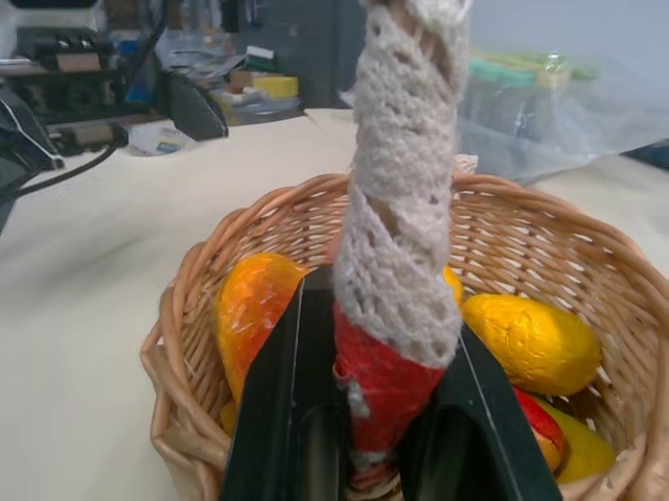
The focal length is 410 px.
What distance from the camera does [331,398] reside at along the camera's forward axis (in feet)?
0.183

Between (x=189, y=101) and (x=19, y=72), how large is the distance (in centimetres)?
7.5

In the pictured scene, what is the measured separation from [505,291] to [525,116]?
32.0 centimetres

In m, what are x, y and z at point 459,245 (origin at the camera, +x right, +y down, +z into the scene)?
(0.085, -0.002, 0.270)

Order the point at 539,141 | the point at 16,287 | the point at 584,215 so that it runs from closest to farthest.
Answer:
1. the point at 584,215
2. the point at 16,287
3. the point at 539,141

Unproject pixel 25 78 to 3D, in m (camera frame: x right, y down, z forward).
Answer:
(-0.140, -0.078, 0.188)

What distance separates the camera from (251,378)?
0.200ft

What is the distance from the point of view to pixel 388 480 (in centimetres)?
6.7

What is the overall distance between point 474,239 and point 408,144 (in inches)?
8.76

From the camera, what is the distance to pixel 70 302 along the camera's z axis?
1.017 feet

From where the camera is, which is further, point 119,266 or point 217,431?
point 119,266

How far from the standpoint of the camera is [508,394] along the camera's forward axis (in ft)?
0.200

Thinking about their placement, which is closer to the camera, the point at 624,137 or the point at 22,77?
the point at 22,77

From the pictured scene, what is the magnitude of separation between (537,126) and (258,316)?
46.7cm

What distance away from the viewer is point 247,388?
2.34 inches

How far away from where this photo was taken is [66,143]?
20.7 cm

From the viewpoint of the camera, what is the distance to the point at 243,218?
0.194 meters
